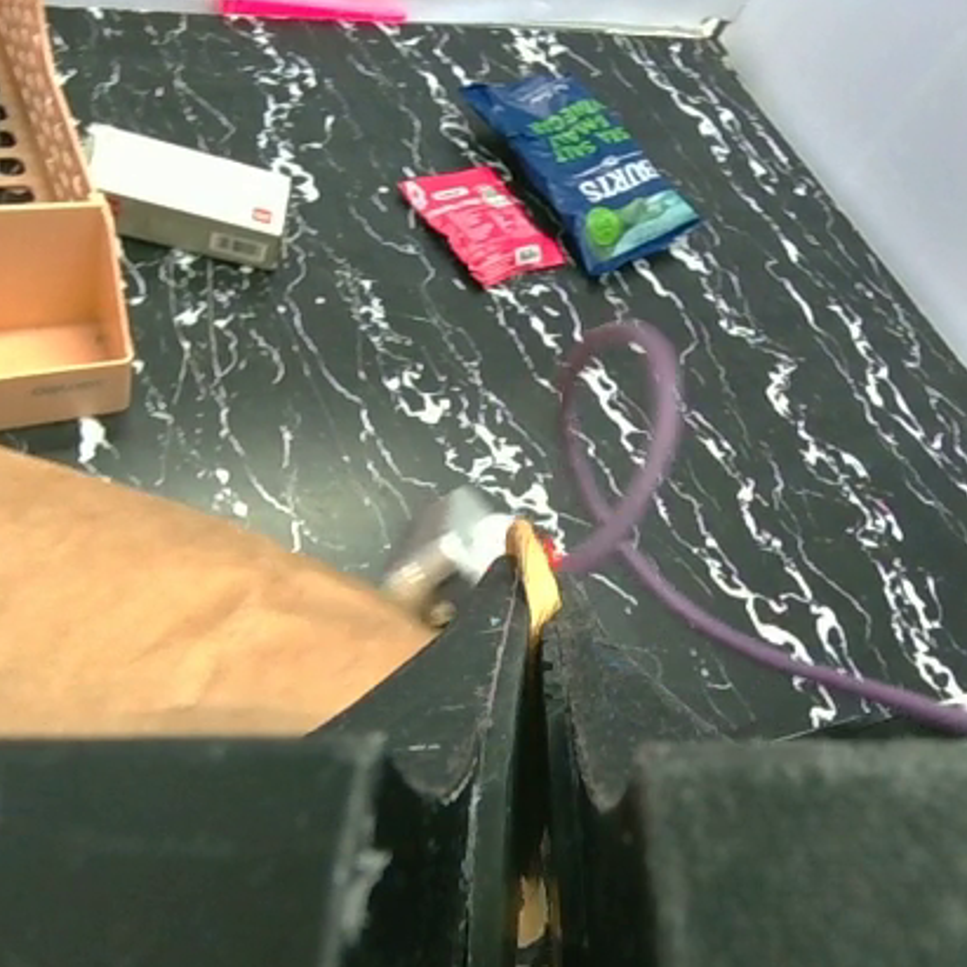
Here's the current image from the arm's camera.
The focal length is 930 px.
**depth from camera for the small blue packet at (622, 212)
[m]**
It's about 0.713 m away.

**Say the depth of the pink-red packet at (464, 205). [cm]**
Roughly 67.6 cm.

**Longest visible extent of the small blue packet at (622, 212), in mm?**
It comes to about 175 mm.

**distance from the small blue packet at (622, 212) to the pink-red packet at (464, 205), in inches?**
They're about 4.9 in apart.

